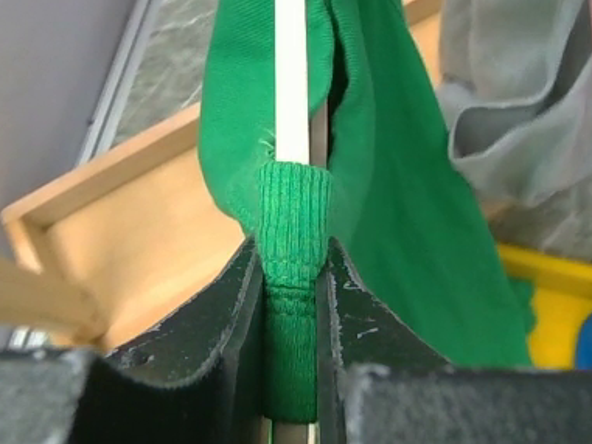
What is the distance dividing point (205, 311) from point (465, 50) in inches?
19.05

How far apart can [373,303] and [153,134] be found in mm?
510

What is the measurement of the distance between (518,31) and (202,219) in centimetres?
37.2

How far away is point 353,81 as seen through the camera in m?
0.16

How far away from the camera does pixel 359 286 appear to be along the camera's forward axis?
0.11 meters

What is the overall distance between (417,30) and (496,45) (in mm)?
311

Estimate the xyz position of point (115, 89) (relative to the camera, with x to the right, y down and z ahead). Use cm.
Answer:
(-19.9, -14.7, 67.1)

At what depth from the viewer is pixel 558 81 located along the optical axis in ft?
0.95

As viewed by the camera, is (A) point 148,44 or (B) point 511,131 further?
(A) point 148,44

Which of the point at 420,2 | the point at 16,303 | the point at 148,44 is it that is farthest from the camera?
the point at 148,44

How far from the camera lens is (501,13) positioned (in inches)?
12.52

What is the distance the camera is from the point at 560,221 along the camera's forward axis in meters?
0.58

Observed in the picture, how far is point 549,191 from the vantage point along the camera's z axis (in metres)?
0.40

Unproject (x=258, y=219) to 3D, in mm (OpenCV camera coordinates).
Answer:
(-7, -1, 124)

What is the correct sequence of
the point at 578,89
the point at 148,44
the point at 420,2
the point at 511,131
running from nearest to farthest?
1. the point at 578,89
2. the point at 511,131
3. the point at 420,2
4. the point at 148,44

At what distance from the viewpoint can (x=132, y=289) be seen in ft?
1.92

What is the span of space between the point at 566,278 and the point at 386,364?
497mm

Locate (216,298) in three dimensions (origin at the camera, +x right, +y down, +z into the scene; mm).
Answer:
(-13, 12, 102)

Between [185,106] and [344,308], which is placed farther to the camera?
[185,106]

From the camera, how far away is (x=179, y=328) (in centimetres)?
8.9

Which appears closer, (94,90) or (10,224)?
(10,224)

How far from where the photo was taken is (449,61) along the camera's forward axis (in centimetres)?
56.0

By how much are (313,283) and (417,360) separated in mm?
38
